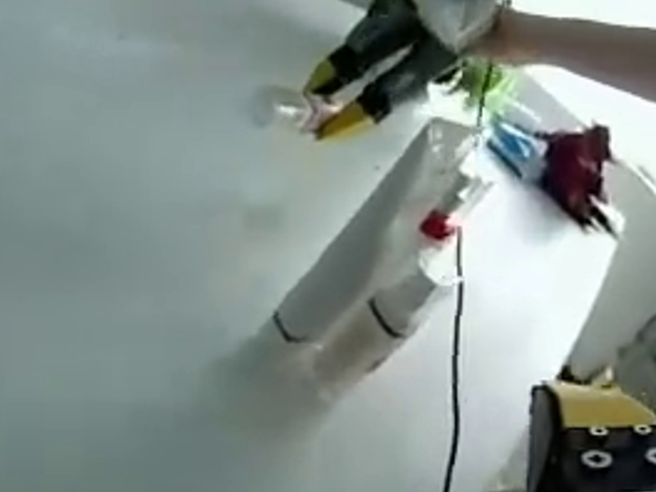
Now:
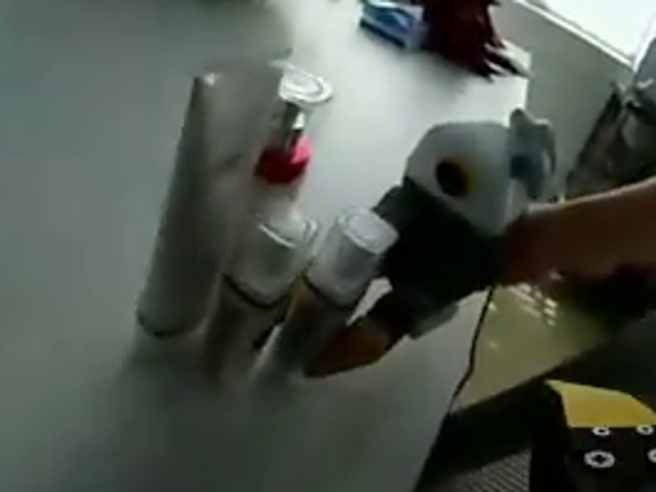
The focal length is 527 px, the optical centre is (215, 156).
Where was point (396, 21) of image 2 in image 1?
[520, 149]
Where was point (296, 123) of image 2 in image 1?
[461, 195]
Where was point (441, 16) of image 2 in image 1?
[560, 157]
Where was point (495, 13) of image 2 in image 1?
[608, 170]
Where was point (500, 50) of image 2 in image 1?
[602, 207]
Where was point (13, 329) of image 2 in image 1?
[153, 292]
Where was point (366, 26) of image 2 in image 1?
[492, 146]
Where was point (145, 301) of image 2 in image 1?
[287, 304]
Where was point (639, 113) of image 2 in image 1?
out of view
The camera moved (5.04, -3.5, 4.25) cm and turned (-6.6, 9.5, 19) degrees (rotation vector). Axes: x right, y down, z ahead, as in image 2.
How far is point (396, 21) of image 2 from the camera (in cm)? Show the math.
In image 1: (520, 149)
Lens distortion: too large to triangulate
Estimated depth ≈ 106.6 cm
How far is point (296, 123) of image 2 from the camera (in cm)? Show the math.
In image 1: (461, 195)
Lens distortion: too large to triangulate
Estimated depth ≈ 25.6 cm
